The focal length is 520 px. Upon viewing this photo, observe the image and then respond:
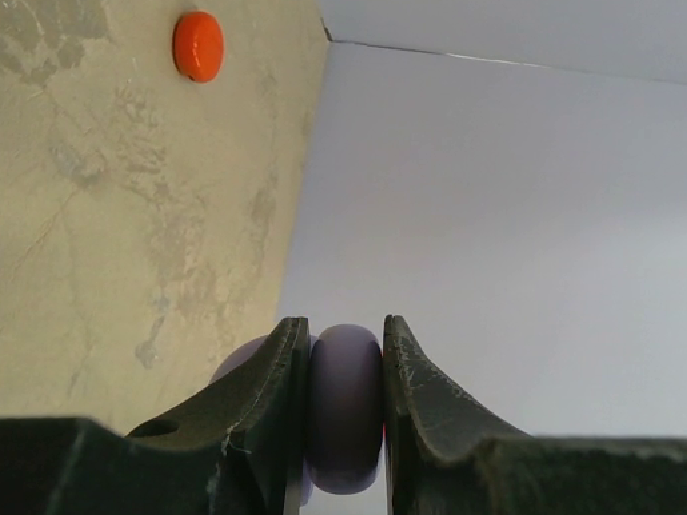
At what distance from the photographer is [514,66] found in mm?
798

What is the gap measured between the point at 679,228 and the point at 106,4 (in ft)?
2.555

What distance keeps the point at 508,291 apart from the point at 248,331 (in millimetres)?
373

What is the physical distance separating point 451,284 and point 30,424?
2.445 ft

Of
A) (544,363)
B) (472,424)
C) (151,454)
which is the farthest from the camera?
(544,363)

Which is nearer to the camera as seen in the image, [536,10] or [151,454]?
[151,454]

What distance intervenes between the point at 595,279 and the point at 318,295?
16.07 inches

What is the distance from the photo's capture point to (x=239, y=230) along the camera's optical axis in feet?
1.828

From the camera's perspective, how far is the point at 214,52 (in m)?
0.383

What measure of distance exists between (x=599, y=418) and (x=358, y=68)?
0.636 m

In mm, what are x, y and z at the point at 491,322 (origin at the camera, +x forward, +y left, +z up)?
(744, -215, -93)

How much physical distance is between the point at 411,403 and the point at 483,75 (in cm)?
81.0

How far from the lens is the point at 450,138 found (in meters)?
0.791

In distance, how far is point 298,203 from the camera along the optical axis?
2.559 ft

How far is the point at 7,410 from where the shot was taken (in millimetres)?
273

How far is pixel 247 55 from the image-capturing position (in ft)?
1.618

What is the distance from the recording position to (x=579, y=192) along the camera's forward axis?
758 millimetres

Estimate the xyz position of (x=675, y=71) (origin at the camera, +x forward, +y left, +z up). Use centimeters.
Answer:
(74.1, -50.3, 28.2)

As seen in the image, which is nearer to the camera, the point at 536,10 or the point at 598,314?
the point at 536,10

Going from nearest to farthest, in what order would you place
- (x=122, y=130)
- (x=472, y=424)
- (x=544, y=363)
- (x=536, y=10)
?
(x=472, y=424) → (x=122, y=130) → (x=536, y=10) → (x=544, y=363)

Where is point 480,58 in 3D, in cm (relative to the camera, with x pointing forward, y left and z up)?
(80.2, -21.9, 31.8)

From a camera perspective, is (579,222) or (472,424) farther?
(579,222)

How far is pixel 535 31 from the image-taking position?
0.710m
